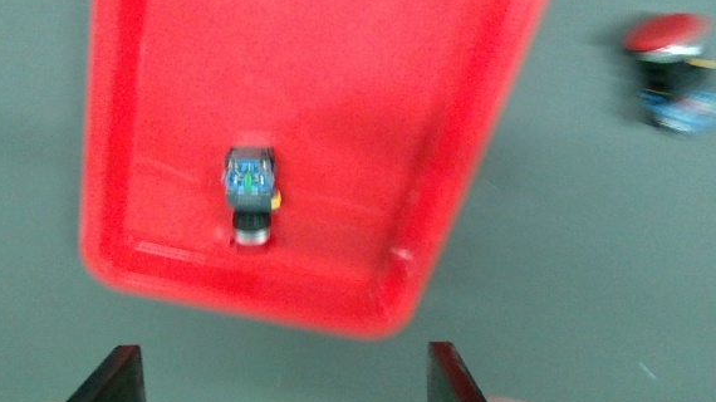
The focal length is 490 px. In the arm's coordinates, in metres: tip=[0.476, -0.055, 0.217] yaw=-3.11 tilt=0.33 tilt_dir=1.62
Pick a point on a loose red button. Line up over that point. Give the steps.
Loose red button: pixel (671, 72)
Where the gripper would land: (301, 153)
Gap right in the picture ≈ 0.250 m
Gap up in the picture ≈ 0.060 m
Picture right, in the arm's axes = (cos(yaw), sin(yaw)) = (cos(-3.11), sin(-3.11)) = (-1.000, -0.032)
Picture up, in the arm's axes = (-sin(yaw), cos(yaw)) = (0.032, -1.000)
Move = gap right · picture right + gap up · picture up = 0.250 · (-1.000, -0.032) + 0.060 · (0.032, -1.000) = (-0.248, -0.068) m
New position = tip + move = (0.476, -0.055) + (-0.248, -0.068) = (0.228, -0.123) m
Distance to move = √((-0.248)² + (-0.068)²) = 0.257 m
Already lined up (within 0.02 m)? 0.257 ≥ 0.02, so no
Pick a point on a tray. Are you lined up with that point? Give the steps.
Tray: pixel (327, 35)
Where the gripper would land: (301, 153)
Gap right in the picture ≈ 0.021 m
Gap up in the picture ≈ 0.085 m
Picture right, in the arm's axes = (cos(yaw), sin(yaw)) = (cos(-3.11), sin(-3.11)) = (-1.000, -0.032)
Picture up, in the arm's axes = (-sin(yaw), cos(yaw)) = (0.032, -1.000)
Move = gap right · picture right + gap up · picture up = 0.021 · (-1.000, -0.032) + 0.085 · (0.032, -1.000) = (-0.018, -0.086) m
New position = tip + move = (0.476, -0.055) + (-0.018, -0.086) = (0.458, -0.141) m
Distance to move = √((-0.018)² + (-0.086)²) = 0.088 m
Lined up (within 0.02 m)? 0.088 ≥ 0.02, so no
